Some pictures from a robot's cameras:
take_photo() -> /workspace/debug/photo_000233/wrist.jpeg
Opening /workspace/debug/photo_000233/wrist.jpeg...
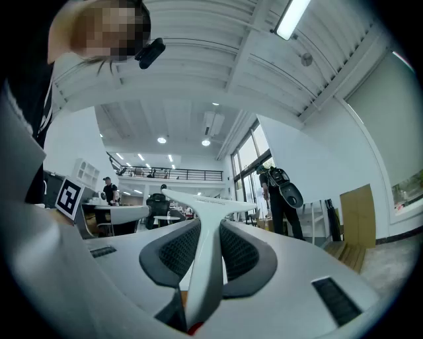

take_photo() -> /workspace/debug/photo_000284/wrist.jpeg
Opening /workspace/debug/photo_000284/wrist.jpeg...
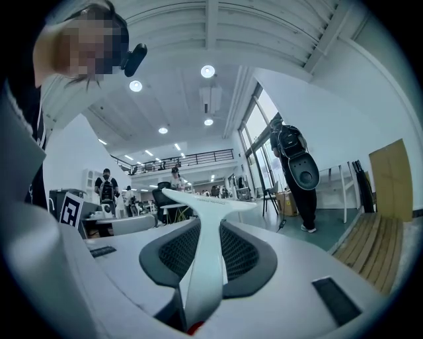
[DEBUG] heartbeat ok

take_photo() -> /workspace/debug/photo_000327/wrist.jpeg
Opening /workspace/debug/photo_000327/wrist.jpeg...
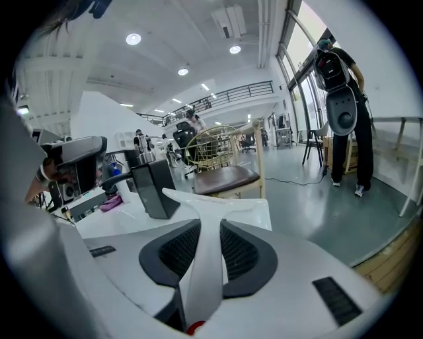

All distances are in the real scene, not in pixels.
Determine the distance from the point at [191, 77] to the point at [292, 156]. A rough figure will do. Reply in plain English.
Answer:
Best guess: 22ft.
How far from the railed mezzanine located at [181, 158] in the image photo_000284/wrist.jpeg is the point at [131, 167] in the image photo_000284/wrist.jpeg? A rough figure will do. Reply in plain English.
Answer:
About 13ft, straight-line.
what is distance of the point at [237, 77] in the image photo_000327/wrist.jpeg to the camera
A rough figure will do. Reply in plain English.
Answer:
The camera is 14ft from the point at [237, 77] in the image photo_000327/wrist.jpeg.
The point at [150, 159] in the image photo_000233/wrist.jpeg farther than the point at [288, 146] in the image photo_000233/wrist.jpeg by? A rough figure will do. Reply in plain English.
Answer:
It's 14ft farther away.
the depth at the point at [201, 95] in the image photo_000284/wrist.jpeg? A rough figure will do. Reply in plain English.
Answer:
That's 13ft.
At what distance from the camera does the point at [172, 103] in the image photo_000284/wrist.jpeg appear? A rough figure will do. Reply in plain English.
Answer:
Maybe 15ft.
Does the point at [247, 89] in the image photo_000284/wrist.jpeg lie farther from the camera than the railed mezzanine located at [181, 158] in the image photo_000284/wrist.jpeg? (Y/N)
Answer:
N
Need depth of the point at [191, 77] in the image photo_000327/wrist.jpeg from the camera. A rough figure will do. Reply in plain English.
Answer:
The camera is 16ft from the point at [191, 77] in the image photo_000327/wrist.jpeg.
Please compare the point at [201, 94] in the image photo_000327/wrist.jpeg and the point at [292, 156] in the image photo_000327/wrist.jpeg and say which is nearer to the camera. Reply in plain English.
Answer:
It looks like the point at [292, 156] in the image photo_000327/wrist.jpeg is nearer.
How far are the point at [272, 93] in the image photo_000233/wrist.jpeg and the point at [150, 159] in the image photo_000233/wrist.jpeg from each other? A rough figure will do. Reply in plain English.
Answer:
It comes to 25ft.
